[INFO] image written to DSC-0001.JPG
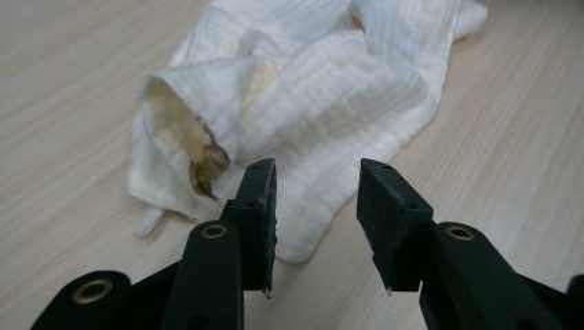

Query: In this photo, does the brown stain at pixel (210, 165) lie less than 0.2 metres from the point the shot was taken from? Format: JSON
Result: {"answer": true}
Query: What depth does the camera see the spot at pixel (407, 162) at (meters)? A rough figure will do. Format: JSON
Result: {"answer_m": 0.16}
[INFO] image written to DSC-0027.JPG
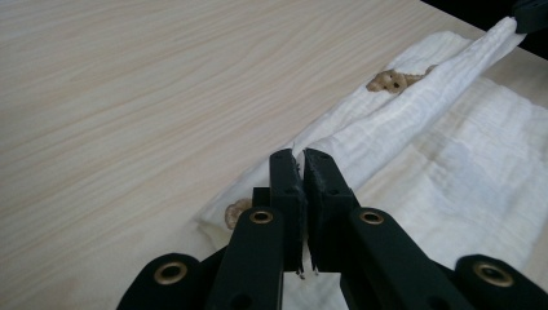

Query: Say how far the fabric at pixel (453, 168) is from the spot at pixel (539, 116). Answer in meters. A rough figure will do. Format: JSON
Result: {"answer_m": 0.12}
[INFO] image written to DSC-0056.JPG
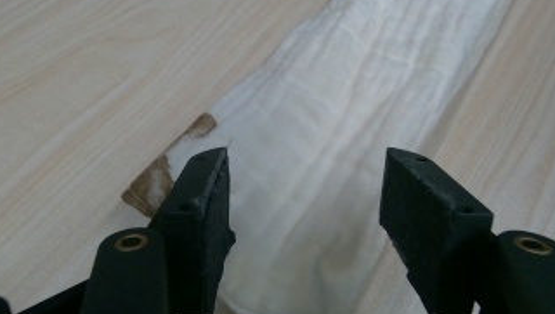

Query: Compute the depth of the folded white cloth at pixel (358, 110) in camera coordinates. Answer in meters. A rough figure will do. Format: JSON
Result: {"answer_m": 0.16}
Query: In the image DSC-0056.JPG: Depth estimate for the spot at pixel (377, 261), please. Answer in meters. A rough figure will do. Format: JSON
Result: {"answer_m": 0.13}
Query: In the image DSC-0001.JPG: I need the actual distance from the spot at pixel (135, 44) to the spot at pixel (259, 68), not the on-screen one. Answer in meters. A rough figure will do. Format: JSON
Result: {"answer_m": 0.12}
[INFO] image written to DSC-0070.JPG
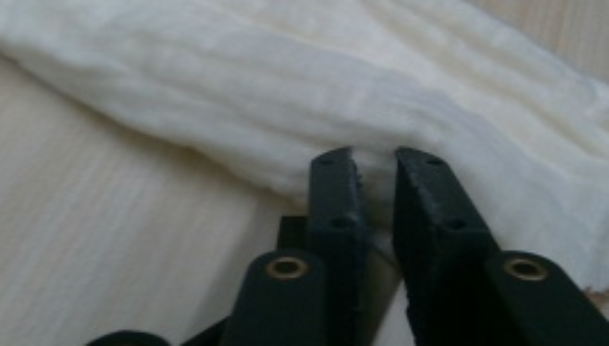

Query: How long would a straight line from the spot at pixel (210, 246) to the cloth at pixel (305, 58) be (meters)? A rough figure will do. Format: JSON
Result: {"answer_m": 0.05}
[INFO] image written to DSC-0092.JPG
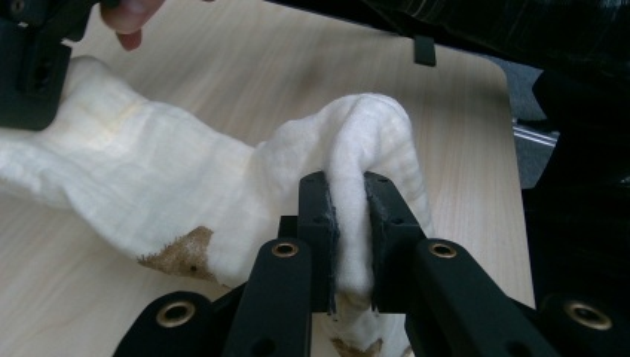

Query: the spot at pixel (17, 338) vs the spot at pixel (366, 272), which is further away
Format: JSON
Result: {"answer": "spot at pixel (17, 338)"}
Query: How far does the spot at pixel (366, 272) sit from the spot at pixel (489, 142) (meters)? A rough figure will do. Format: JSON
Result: {"answer_m": 0.23}
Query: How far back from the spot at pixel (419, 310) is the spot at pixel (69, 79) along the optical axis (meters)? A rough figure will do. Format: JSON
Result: {"answer_m": 0.05}
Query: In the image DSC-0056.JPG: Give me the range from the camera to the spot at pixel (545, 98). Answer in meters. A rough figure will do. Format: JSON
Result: {"answer_m": 0.17}
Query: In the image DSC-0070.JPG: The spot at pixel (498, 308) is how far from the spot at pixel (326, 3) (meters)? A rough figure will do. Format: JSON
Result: {"answer_m": 0.09}
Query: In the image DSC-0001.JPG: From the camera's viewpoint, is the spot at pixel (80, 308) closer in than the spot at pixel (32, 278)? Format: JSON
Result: {"answer": true}
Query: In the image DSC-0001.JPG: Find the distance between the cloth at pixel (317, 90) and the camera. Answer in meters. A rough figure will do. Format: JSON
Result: {"answer_m": 0.15}
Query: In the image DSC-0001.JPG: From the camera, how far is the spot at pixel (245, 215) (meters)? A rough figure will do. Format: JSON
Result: {"answer_m": 0.07}
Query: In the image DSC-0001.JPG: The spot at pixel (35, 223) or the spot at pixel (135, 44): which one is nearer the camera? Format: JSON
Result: {"answer": "spot at pixel (35, 223)"}
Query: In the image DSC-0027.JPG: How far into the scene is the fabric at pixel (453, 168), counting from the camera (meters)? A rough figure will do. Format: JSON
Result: {"answer_m": 0.21}
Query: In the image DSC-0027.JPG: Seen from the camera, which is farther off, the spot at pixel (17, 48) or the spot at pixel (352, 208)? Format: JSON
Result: {"answer": "spot at pixel (17, 48)"}
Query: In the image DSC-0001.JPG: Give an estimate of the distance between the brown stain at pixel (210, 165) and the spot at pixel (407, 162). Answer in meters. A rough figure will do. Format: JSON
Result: {"answer_m": 0.11}
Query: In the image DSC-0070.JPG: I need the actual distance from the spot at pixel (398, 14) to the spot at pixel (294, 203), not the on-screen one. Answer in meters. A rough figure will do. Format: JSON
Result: {"answer_m": 0.07}
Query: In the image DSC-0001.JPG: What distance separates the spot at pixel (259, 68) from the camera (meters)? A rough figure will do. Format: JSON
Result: {"answer_m": 0.15}
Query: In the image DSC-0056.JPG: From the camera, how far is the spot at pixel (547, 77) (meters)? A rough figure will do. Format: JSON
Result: {"answer_m": 0.17}
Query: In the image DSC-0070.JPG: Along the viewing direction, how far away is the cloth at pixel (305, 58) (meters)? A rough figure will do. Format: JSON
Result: {"answer_m": 0.12}
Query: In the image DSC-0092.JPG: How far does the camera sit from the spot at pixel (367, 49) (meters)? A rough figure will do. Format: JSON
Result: {"answer_m": 0.31}
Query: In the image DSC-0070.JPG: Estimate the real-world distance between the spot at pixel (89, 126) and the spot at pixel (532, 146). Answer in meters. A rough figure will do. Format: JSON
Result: {"answer_m": 0.10}
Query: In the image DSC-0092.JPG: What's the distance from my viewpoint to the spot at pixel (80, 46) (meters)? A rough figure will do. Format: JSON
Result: {"answer_m": 0.27}
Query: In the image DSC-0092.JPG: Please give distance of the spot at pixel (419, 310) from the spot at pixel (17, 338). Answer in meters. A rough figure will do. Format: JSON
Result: {"answer_m": 0.19}
